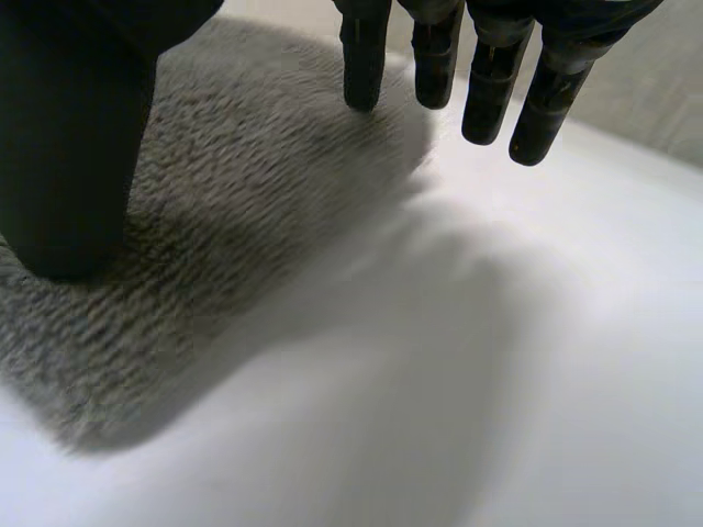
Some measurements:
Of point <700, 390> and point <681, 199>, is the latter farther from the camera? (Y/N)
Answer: Y
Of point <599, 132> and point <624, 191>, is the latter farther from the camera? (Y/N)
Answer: N
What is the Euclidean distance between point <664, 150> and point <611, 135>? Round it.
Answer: Just about 6 cm.
